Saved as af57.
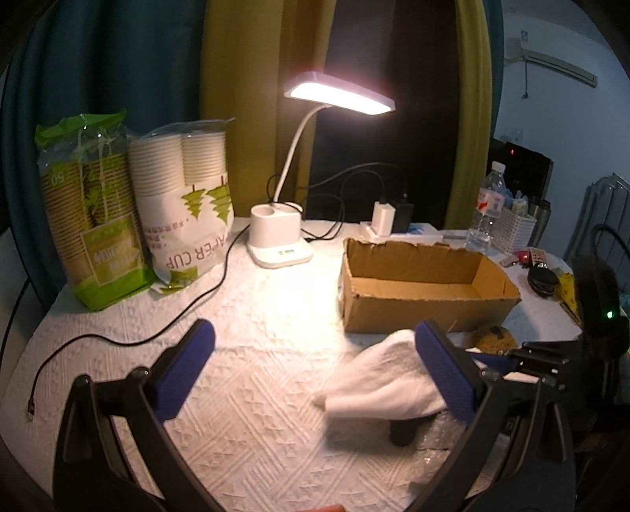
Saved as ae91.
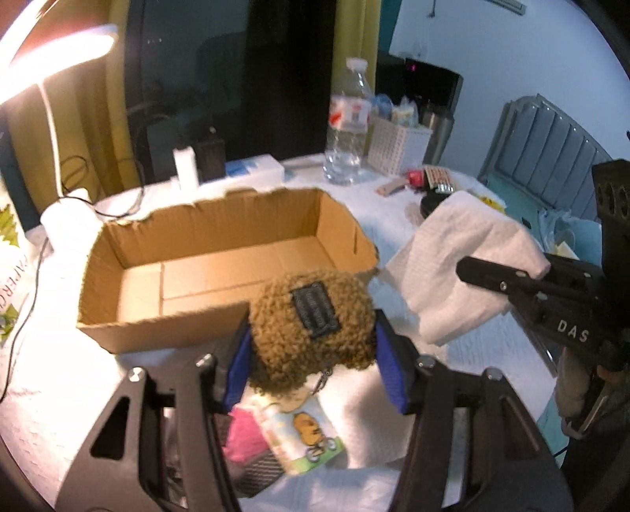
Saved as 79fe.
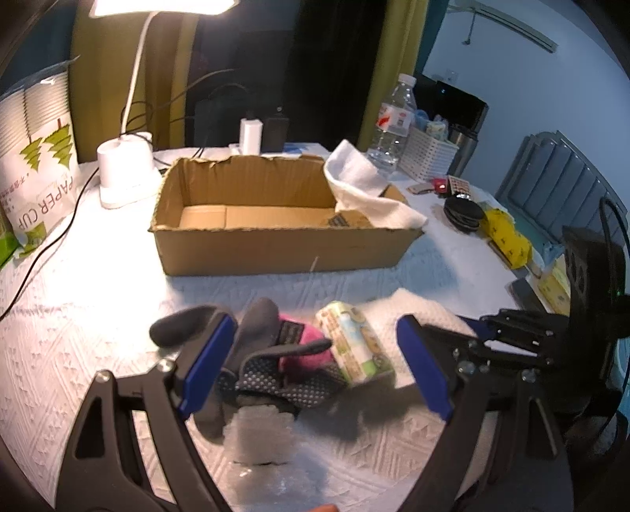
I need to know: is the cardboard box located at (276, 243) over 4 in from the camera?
yep
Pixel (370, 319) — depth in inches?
7.6 in
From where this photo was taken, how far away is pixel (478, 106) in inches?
48.0 in
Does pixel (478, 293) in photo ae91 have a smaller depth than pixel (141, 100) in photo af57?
yep
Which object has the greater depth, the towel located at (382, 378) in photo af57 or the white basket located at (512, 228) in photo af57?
the white basket
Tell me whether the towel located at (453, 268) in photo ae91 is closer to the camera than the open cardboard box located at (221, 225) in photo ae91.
yep
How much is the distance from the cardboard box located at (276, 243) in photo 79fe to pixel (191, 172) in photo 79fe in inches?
5.9 in
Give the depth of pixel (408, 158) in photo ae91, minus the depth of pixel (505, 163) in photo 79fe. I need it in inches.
-40.8 in
